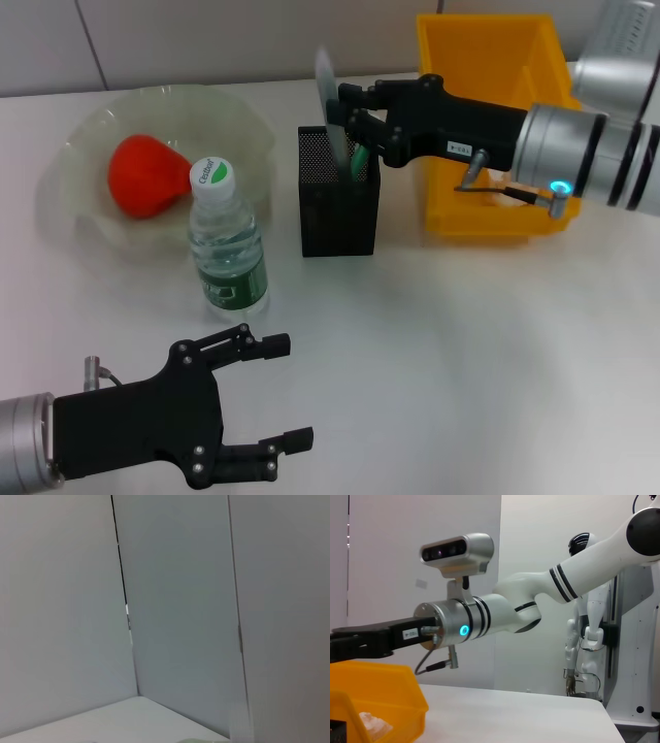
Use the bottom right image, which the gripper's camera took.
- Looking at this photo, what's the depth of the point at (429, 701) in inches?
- ~27.0 inches.
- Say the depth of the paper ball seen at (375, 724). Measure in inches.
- ~17.7 inches.
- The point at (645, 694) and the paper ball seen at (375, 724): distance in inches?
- ~78.4 inches.
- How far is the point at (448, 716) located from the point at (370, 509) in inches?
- ~22.2 inches.
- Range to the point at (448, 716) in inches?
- ~23.9 inches.
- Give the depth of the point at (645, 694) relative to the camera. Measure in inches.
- ~80.2 inches.
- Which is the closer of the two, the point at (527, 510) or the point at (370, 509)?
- The point at (370, 509).
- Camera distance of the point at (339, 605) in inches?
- ~31.4 inches.
